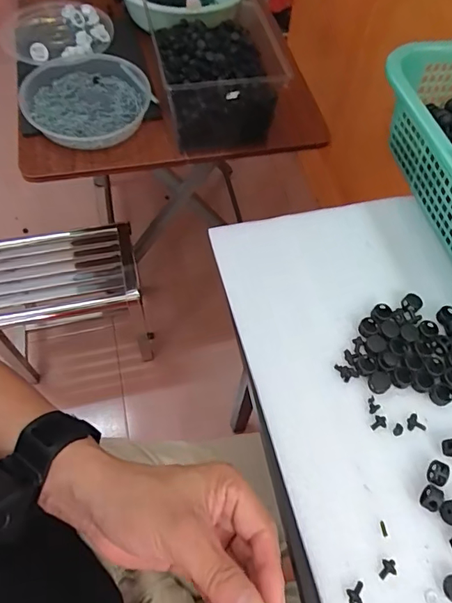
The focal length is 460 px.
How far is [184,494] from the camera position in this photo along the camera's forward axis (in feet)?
0.940

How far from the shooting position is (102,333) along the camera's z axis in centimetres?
125.9

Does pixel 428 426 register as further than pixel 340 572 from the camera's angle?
Yes

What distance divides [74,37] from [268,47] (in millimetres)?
422

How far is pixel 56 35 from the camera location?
40.05 inches

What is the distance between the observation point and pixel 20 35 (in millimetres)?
1005

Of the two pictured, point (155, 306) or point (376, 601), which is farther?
point (155, 306)

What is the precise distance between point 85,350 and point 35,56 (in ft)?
2.300

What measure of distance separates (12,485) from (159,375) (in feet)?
2.984

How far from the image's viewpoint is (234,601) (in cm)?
25.1

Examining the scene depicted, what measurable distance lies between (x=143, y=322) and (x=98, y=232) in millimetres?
321

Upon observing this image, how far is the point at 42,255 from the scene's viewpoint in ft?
3.304

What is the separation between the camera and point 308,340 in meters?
0.410

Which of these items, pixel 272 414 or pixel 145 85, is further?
pixel 145 85

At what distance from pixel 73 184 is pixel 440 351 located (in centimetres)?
195.1

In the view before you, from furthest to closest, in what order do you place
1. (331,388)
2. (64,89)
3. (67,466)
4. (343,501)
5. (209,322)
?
1. (209,322)
2. (64,89)
3. (331,388)
4. (343,501)
5. (67,466)

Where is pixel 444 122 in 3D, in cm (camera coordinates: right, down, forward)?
(23.6, -19.4, 48.7)

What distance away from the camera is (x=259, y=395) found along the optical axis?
0.381m

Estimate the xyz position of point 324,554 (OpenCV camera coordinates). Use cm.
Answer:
(6.9, 17.7, 32.5)

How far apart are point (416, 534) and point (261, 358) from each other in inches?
6.80

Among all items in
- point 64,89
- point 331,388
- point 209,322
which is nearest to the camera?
point 331,388

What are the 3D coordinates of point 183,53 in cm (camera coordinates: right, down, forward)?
(-7.9, -46.6, 85.1)

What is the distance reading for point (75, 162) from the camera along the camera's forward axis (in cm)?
83.9
